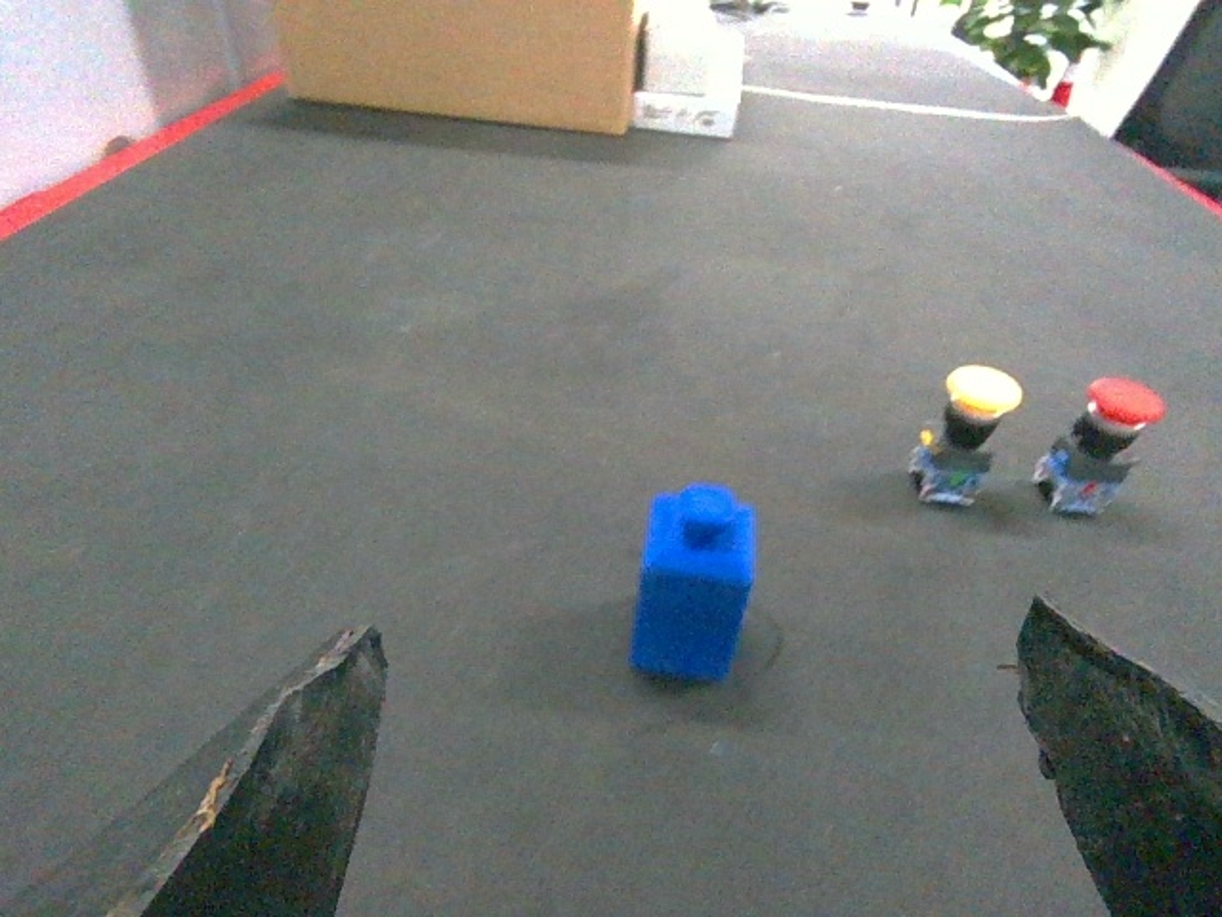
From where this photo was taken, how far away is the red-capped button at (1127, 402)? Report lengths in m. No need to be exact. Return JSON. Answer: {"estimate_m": 0.43}
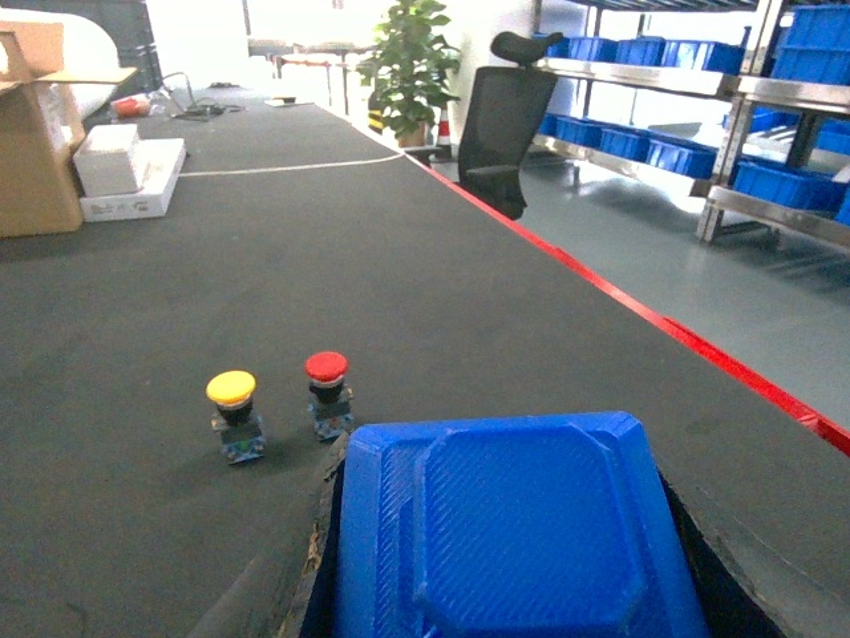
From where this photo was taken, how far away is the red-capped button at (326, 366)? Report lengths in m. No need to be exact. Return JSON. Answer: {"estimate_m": 0.47}
